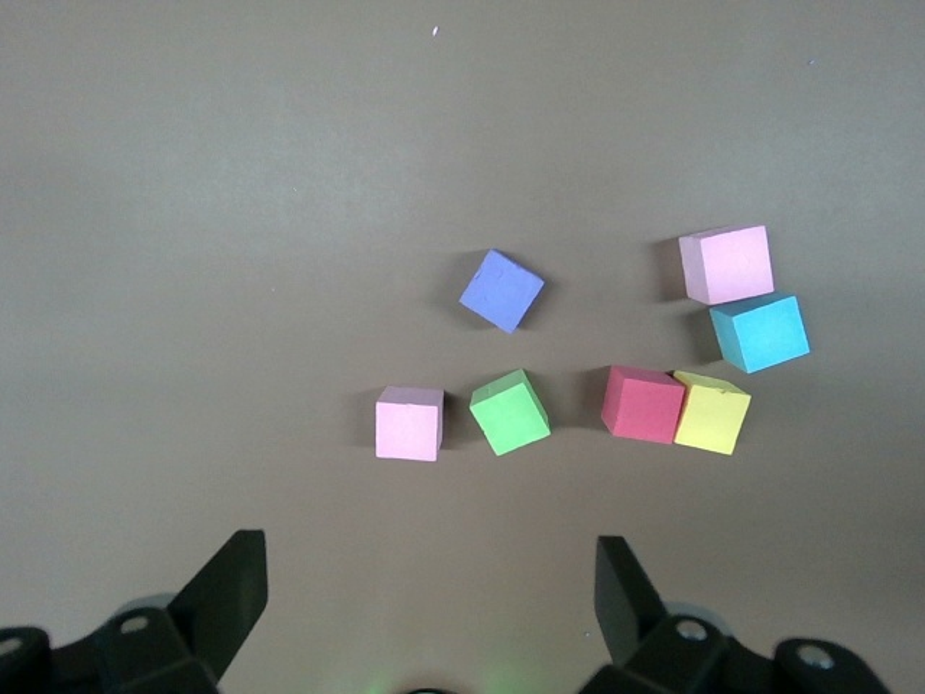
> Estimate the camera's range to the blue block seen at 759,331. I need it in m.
Approximately 0.527m.
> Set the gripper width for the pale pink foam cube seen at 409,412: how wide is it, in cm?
Somewhere near 6.6cm.
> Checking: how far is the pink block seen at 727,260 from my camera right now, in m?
Its depth is about 0.515m.
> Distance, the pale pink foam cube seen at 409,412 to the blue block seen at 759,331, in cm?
34.5cm or so.
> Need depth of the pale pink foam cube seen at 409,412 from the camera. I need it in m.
Close to 0.561m.
